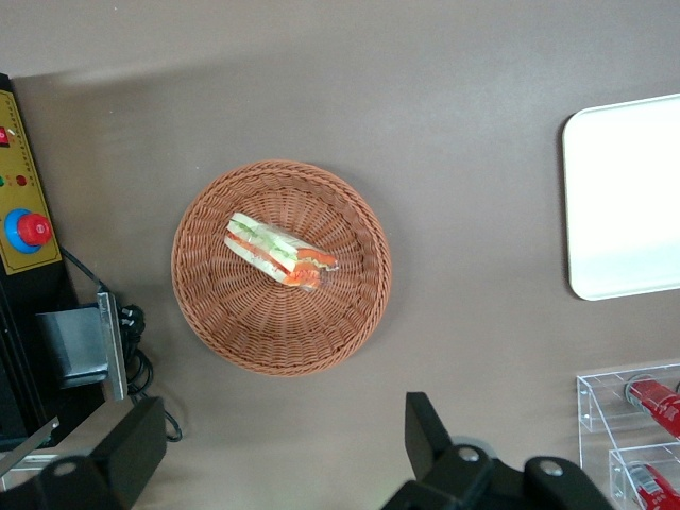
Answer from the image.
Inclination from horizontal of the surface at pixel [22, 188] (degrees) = 89°
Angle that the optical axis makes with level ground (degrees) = 79°
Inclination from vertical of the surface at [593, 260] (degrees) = 89°
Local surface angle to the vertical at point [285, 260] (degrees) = 53°
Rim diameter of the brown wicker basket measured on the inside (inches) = 10.7 inches
